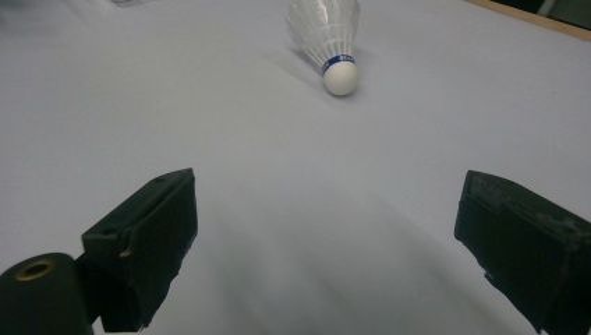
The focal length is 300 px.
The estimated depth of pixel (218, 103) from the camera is 22.0 centimetres.
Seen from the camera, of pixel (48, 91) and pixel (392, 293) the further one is pixel (48, 91).
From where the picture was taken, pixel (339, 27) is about 22.4 centimetres away.
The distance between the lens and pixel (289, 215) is 16.2 centimetres.
